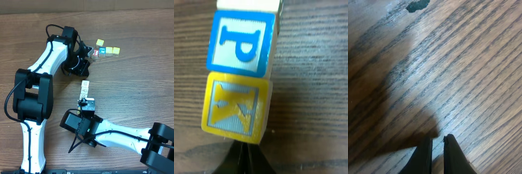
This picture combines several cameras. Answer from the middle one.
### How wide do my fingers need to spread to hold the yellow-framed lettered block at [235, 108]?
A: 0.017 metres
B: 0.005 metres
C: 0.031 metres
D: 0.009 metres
C: 0.031 metres

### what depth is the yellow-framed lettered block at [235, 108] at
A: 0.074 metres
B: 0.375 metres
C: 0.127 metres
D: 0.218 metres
A: 0.074 metres

